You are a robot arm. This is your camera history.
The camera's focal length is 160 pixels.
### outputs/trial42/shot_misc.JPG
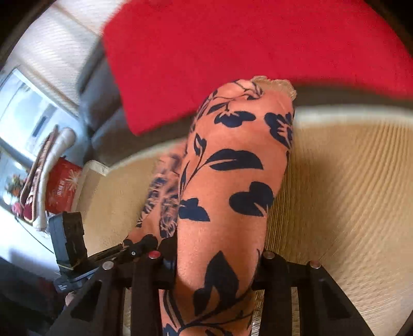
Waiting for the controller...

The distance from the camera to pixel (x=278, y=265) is 71 mm.
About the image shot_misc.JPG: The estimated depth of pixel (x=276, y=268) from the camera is 68 mm.
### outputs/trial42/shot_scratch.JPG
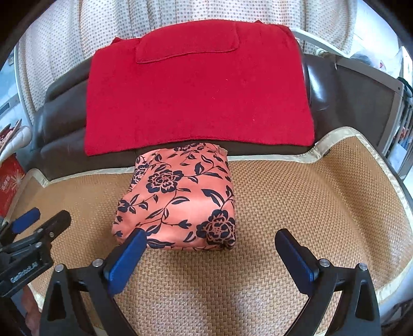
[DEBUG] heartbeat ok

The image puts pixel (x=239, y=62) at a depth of 344 mm.
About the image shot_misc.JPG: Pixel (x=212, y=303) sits 60 mm from the camera.
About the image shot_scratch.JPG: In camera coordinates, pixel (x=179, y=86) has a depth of 370 mm.
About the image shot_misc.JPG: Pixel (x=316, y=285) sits 51 mm from the camera.
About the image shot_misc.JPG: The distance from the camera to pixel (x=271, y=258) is 77 mm.
